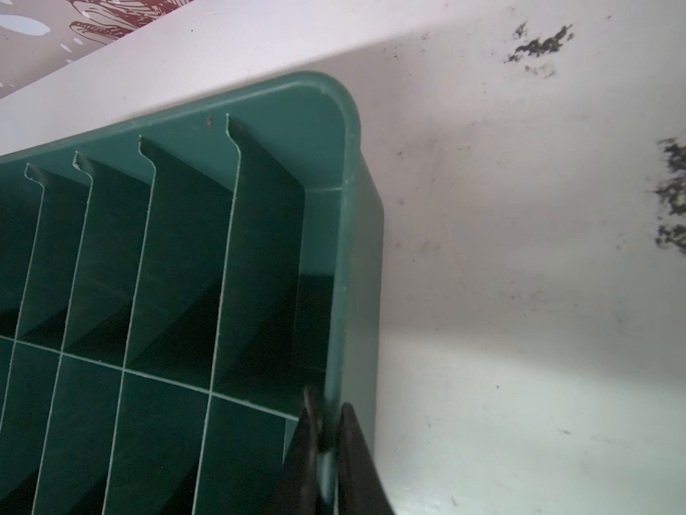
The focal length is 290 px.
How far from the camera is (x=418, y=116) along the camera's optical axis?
178 mm

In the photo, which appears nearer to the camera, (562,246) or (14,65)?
(562,246)

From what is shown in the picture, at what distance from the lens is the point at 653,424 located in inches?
4.82

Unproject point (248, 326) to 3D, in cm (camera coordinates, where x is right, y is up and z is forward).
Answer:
(-4.6, -3.1, 13.8)

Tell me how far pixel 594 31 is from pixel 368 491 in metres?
0.214

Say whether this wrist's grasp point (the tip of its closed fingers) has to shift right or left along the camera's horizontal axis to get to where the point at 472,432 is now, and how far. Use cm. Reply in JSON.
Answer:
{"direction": "right", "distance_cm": 6.8}

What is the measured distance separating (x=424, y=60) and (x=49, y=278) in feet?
0.913

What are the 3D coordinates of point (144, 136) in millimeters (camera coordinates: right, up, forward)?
(-102, 58, 141)

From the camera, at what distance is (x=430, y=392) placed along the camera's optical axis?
0.153m

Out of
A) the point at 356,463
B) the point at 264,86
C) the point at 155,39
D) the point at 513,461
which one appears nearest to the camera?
the point at 356,463

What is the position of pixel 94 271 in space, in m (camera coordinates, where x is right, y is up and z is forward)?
(-0.149, -0.008, 0.163)

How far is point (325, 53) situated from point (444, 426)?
9.39 inches

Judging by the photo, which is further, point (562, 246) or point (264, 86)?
point (562, 246)

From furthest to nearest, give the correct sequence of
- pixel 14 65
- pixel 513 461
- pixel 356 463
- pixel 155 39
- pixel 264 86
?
pixel 14 65, pixel 155 39, pixel 513 461, pixel 264 86, pixel 356 463

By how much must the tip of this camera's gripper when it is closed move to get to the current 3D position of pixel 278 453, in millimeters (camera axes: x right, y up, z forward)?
(-29, -51, 62)

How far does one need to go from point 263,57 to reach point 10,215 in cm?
23.0

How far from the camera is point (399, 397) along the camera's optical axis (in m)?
0.158

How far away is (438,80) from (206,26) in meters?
0.242

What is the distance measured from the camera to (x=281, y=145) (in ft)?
0.467

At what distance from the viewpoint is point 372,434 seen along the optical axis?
0.150m

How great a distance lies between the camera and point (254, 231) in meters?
0.139

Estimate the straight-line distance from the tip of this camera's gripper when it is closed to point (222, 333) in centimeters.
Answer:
5.7

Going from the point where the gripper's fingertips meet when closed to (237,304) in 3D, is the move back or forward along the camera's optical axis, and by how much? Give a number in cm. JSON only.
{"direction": "forward", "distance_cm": 3.6}

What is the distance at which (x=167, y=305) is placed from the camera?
0.153 metres

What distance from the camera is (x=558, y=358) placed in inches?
5.36

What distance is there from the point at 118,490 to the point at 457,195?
0.219m

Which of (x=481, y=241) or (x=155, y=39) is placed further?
(x=155, y=39)
